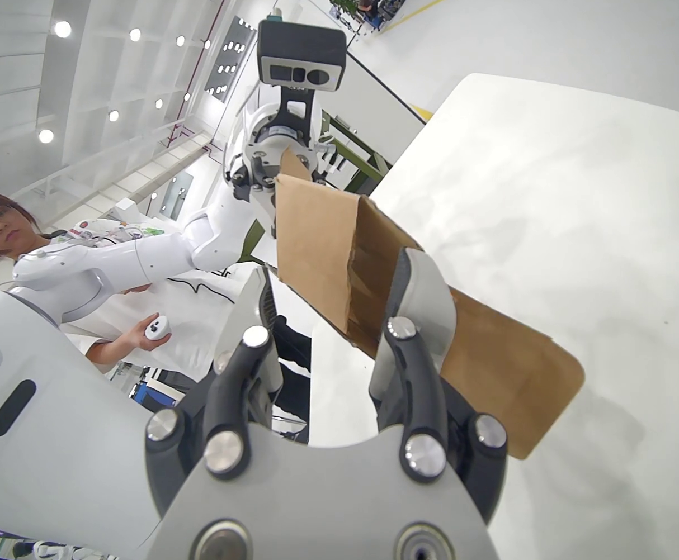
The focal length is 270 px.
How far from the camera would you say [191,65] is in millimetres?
5419

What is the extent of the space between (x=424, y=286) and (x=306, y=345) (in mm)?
971

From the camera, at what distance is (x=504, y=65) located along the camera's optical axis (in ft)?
4.144

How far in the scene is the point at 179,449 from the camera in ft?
0.207

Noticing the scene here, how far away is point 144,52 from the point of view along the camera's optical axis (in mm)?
4272

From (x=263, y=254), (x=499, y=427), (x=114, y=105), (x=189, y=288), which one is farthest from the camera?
(x=114, y=105)

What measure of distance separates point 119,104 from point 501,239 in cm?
692.4

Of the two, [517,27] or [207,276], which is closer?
[207,276]

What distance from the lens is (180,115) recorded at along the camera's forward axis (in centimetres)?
591.3

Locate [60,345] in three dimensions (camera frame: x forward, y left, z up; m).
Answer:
(0.354, 0.401, -0.095)

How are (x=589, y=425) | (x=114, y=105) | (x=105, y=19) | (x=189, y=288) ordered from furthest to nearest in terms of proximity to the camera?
(x=114, y=105), (x=105, y=19), (x=189, y=288), (x=589, y=425)

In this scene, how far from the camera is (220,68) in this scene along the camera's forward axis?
5453 millimetres

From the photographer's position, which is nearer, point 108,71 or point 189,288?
point 189,288

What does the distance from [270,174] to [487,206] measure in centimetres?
26.7

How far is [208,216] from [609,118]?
616 millimetres

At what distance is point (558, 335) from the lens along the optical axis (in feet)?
0.694

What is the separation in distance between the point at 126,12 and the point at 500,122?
6327mm

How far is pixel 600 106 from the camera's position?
0.240 meters

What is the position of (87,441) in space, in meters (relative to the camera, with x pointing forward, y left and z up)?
(0.331, 0.336, -0.216)

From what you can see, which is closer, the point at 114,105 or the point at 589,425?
the point at 589,425

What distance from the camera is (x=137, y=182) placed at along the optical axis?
208.41 inches

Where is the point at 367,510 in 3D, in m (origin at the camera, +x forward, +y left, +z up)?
(0.052, -0.005, -0.045)

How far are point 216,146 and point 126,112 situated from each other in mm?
1816
